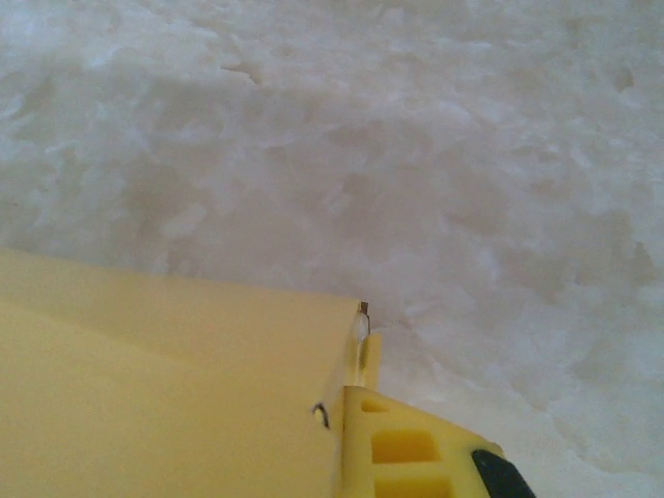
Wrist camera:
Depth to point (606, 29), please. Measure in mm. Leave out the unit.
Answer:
251
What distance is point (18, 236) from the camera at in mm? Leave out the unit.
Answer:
220
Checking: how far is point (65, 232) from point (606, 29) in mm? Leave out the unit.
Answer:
341
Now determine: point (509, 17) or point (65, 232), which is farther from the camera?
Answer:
point (509, 17)
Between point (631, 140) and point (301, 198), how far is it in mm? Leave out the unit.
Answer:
185
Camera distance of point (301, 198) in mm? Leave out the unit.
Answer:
220
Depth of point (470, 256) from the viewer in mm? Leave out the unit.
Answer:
204
